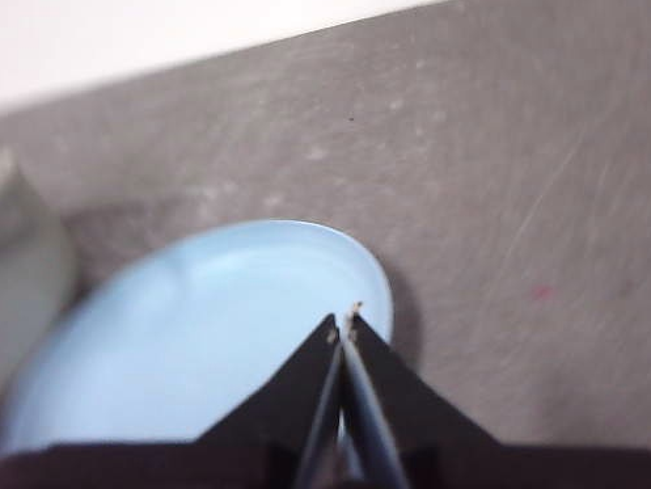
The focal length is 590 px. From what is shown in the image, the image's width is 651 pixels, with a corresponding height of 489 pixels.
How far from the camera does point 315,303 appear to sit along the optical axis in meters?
0.327

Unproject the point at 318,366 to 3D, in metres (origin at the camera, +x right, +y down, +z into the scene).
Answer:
(-0.001, 0.021, 0.103)

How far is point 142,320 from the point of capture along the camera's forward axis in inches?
14.18

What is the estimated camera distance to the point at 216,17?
763mm

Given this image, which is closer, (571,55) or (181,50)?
(571,55)

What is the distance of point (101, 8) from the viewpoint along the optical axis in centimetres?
78.3

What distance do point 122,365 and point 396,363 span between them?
0.886 feet

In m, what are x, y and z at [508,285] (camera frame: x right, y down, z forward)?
(0.092, 0.020, 0.296)

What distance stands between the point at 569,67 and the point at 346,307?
0.284m

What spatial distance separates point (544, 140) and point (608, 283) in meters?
0.140

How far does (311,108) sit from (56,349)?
1.033ft

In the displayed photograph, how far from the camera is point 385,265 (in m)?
0.339

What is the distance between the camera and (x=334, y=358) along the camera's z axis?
0.109m

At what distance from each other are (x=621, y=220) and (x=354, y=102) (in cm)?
28.6

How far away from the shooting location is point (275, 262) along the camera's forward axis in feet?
1.180

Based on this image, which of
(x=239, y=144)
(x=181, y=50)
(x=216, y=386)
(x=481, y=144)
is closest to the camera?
(x=216, y=386)

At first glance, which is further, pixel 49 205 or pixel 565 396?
pixel 49 205

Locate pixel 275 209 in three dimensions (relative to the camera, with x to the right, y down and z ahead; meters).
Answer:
(-0.036, -0.026, 0.427)

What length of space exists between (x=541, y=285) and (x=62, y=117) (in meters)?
0.690

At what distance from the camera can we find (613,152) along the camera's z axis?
0.351 m

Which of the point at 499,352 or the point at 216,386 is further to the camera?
the point at 216,386

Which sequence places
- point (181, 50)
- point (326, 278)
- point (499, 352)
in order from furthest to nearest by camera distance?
point (181, 50) > point (326, 278) > point (499, 352)

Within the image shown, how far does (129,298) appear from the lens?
1.199 feet
